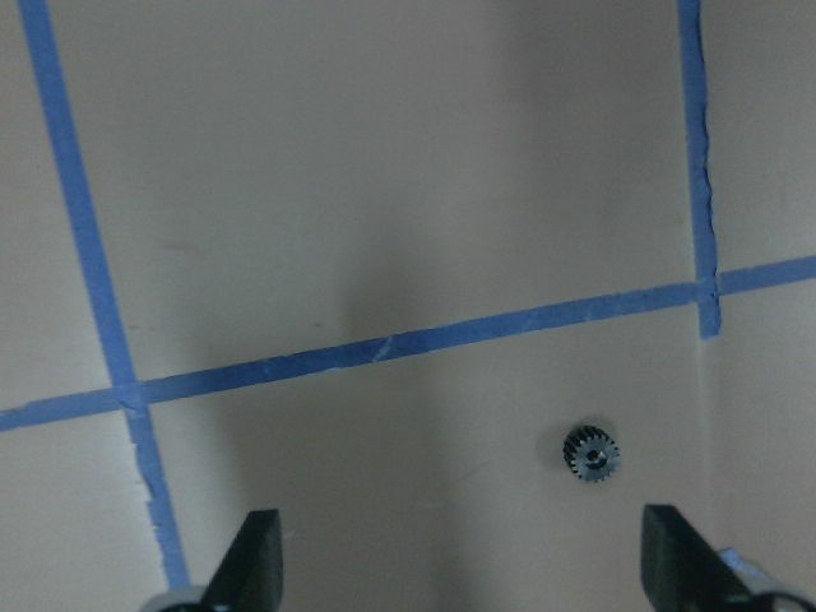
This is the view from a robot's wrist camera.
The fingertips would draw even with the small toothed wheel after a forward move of 9.5 centimetres.
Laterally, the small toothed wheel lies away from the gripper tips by 6.4 centimetres right.
